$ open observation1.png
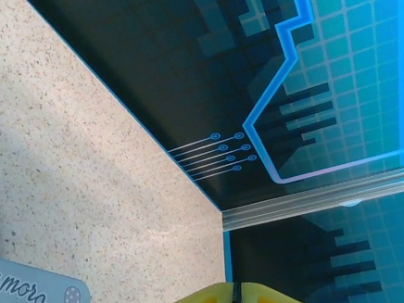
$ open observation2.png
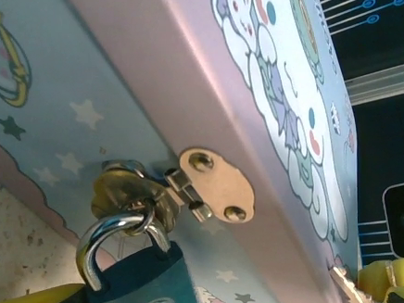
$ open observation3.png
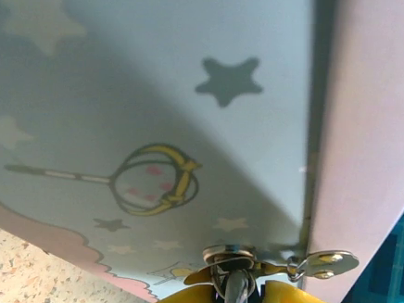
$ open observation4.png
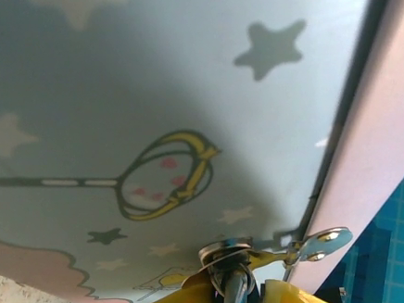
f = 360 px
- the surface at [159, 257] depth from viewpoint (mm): 83
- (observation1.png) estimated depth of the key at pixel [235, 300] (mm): 77
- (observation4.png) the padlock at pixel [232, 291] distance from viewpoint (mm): 71
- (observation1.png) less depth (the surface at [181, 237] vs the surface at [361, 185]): surface at [181, 237]
